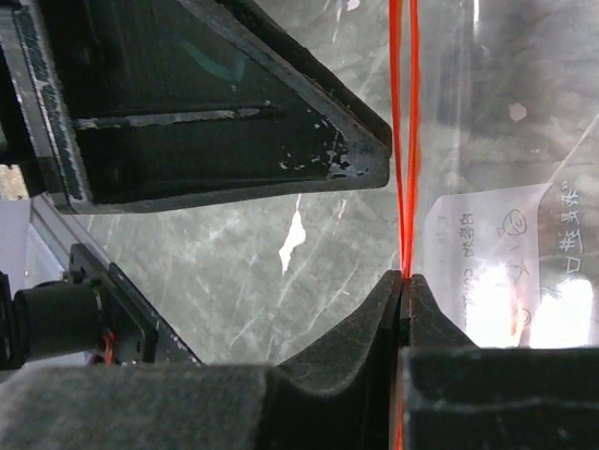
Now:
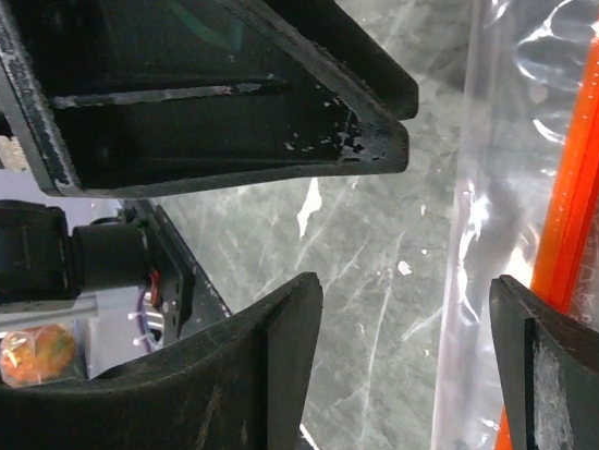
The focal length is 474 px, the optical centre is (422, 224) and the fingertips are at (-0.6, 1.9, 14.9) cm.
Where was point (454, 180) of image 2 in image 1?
[445, 196]
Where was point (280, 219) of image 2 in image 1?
[259, 258]
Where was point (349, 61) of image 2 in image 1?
[334, 91]
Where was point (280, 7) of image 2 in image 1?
[274, 47]
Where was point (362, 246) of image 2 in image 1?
[351, 272]
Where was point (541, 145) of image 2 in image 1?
[524, 156]
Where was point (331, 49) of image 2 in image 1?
[319, 81]
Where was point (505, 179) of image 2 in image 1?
[493, 189]
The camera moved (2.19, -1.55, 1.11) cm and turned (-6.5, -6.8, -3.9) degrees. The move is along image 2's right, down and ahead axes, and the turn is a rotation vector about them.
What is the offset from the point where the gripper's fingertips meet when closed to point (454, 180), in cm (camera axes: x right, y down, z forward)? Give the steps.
Match in image 1: (445, 196)
Lens distortion: small
Corrected for the turn = (445, 196) rotated by (6.5, 6.8, 3.9) degrees = (506, 144)
Shift in x = 506 - 454 = 52 px
Pixels from centre = 506 - 422 = 84 px
Depth = (focal length · move right - pixels from centre · move ahead) / shift = (474 · 2.19 - 84 · 1.11) / 52 = (1038.06 - 93.24) / 52 = 944.82 / 52 = 18.2 cm
Right of the camera = (x - centre x) · depth / focal length = (454 - 422) · 18.2 / 474 = 1.2 cm
Down from the camera = (y - centre y) · depth / focal length = (180 - 224) · 18.2 / 474 = -1.7 cm
From the fingertips = (right, down, depth) - fingertips = (1.2, -1.7, 18.2) - (-0.6, 1.9, 14.9) = (1.8, -3.6, 3.3) cm
Between the fingers? no
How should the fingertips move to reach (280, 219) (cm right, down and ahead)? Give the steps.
Match in image 1: (259, 258)
Lens distortion: small
Corrected for the turn = (259, 258) rotated by (6.5, 6.8, 3.9) degrees = (320, 195)
Shift in x = 320 - 280 = 40 px
Pixels from centre = 320 - 422 = -102 px
Depth = (focal length · move right - pixels from centre · move ahead) / shift = (474 · 2.19 - (-102) · 1.11) / 40 = (1038.06 - (-113.22)) / 40 = 1151.28 / 40 = 28.8 cm
Right of the camera = (x - centre x) · depth / focal length = (280 - 422) · 28.8 / 474 = -8.6 cm
Down from the camera = (y - centre y) · depth / focal length = (219 - 224) · 28.8 / 474 = -0.3 cm
From the fingertips = (right, down, depth) - fingertips = (-8.6, -0.3, 28.8) - (-0.6, 1.9, 14.9) = (-8.0, -2.2, 13.9) cm
Between the fingers? no
